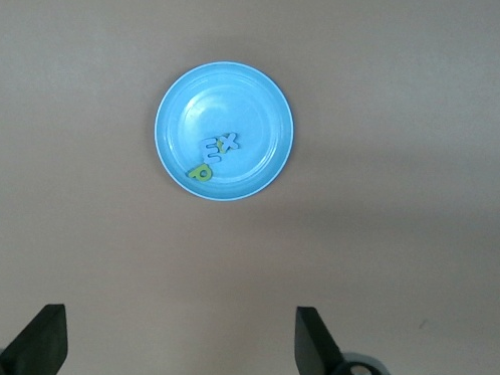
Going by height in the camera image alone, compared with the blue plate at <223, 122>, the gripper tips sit lower.
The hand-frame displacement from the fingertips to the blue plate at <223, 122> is 1.5 inches to the right, 4.4 inches up and 16.8 inches forward.
